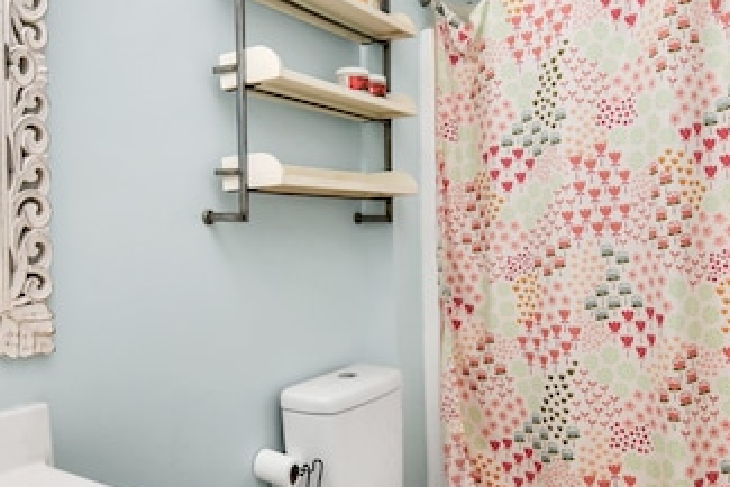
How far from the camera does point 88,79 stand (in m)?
1.26

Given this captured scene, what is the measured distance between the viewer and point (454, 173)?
2094 millimetres

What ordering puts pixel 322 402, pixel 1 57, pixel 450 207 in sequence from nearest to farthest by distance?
pixel 1 57 → pixel 322 402 → pixel 450 207

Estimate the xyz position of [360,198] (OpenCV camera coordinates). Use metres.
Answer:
(-0.01, -0.12, 1.85)

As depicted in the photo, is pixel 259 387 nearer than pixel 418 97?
Yes

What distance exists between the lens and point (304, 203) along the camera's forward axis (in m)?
1.76

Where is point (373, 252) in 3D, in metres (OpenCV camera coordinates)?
(0.03, 0.03, 2.02)

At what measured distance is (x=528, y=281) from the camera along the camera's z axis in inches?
77.4

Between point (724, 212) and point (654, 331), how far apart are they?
0.36 meters

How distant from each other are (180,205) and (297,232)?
384 mm

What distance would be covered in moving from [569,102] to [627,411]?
0.89 metres

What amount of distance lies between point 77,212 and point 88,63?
28cm

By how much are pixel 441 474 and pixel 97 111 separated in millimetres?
1527

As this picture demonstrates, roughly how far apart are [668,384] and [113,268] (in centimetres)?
141

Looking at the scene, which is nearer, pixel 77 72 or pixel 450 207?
pixel 77 72

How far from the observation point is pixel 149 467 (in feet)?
4.49

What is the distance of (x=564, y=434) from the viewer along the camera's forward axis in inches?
75.7

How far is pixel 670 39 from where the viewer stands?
5.66ft

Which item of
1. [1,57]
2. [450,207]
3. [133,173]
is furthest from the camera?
[450,207]

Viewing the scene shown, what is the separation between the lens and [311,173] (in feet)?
5.03

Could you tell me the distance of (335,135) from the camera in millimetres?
1902

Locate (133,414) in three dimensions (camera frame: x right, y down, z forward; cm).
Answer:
(-46, 34, 134)
